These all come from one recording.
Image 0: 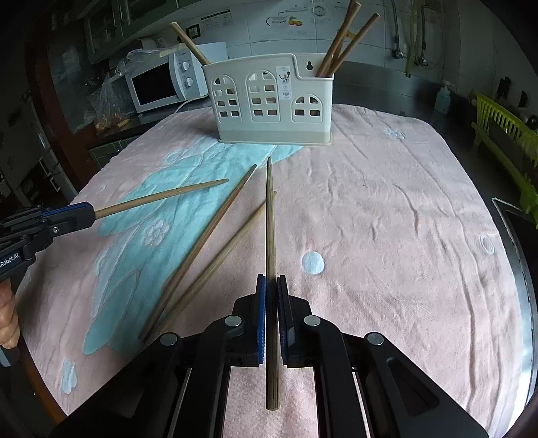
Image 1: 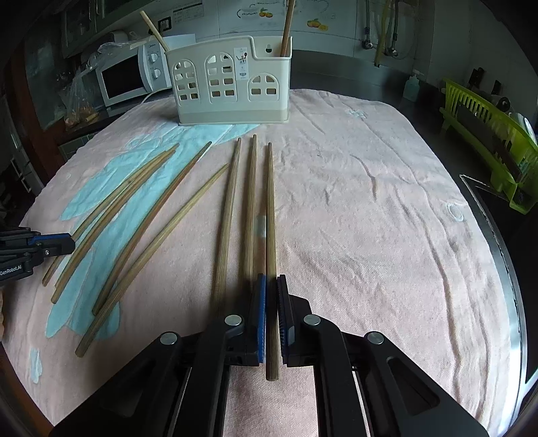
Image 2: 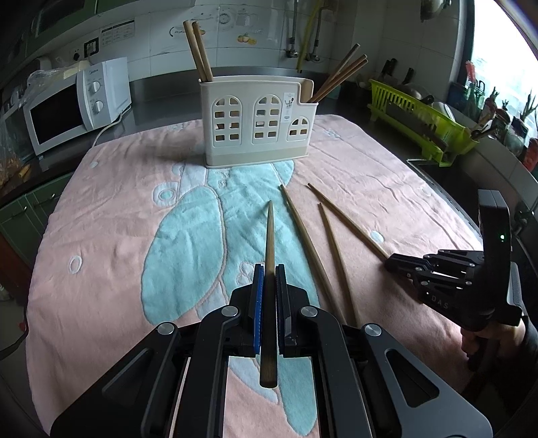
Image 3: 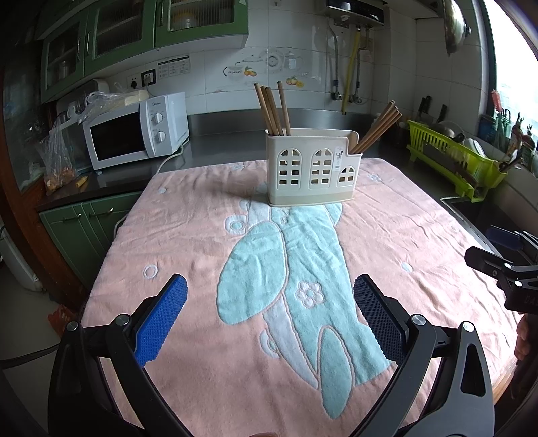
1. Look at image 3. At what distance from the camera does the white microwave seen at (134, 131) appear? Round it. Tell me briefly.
0.63 m.
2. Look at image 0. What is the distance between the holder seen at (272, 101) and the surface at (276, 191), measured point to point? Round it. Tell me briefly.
Estimated: 0.14 m.
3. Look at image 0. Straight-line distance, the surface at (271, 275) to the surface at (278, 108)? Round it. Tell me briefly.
Close to 0.24 m.
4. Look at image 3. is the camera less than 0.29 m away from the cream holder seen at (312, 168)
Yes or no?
No.
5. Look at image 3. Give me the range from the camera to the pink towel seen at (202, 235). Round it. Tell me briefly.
That's 0.34 m.
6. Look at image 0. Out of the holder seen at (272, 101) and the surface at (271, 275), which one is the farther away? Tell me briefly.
The holder seen at (272, 101) is more distant.
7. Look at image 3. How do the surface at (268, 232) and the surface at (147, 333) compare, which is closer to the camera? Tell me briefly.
The surface at (147, 333), I think.
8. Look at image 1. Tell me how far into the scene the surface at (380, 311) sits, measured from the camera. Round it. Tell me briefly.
Its depth is about 0.12 m.
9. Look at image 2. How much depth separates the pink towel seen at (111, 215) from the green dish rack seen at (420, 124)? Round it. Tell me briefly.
0.29 m behind.
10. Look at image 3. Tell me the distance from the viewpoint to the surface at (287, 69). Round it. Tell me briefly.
Looks like 0.90 m.
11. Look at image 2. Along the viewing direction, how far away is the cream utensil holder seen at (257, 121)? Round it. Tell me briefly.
Around 0.29 m.
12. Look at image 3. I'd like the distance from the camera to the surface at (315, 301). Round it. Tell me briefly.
I'd say 0.24 m.
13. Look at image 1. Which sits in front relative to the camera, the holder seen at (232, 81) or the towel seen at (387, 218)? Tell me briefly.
It looks like the towel is nearer.
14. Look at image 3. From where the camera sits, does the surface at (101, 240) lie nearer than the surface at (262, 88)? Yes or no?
No.
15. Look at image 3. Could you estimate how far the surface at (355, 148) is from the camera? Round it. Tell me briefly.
The surface at (355, 148) sits about 0.37 m away.
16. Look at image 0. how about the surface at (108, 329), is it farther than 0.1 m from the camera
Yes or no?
Yes.
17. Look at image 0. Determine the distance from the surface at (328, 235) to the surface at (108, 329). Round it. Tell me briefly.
They're about 0.23 m apart.
